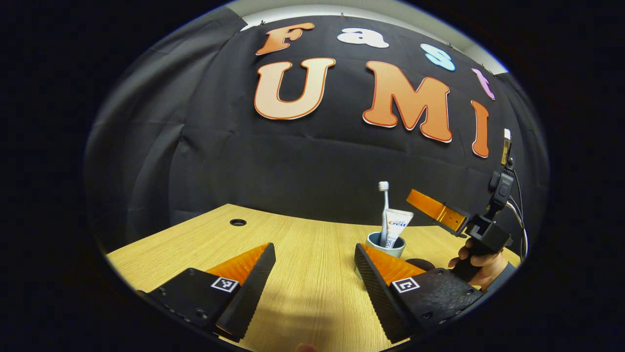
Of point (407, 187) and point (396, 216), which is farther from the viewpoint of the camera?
point (407, 187)

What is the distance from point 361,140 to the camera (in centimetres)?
49.2

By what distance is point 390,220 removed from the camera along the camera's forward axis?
23.8cm

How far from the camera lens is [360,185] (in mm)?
531

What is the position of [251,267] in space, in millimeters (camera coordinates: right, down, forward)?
(-47, 76, 96)

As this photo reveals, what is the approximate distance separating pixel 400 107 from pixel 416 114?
0.231 feet

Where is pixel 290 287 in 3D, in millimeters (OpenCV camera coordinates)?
(-43, 234, 230)

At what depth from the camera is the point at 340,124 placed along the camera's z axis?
48.8 centimetres

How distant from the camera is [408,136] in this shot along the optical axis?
18.14 inches

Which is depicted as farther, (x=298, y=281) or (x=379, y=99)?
(x=379, y=99)

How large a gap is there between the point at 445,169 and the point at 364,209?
394 mm

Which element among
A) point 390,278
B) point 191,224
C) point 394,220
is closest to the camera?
point 390,278

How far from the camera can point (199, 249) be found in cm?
28.3

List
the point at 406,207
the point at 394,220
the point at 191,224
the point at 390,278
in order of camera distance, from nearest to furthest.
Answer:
the point at 390,278 < the point at 394,220 < the point at 191,224 < the point at 406,207

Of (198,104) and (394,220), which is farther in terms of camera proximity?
(198,104)

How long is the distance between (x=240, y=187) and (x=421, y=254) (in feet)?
2.34

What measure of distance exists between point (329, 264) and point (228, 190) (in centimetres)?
51.5

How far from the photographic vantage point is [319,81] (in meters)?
0.46

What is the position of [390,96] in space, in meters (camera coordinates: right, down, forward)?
(0.274, -0.336, 0.428)

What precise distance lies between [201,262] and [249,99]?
655 mm

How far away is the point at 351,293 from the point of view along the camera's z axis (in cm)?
21.8

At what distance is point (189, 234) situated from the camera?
33.0cm

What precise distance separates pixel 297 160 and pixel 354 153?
202 millimetres
